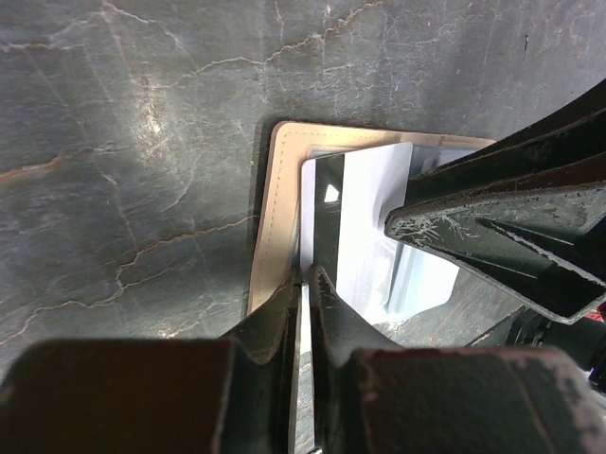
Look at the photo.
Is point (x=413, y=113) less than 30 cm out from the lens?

Yes.

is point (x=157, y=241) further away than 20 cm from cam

No.

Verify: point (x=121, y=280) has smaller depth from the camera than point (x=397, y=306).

Yes.

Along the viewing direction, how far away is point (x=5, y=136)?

8.0 cm.

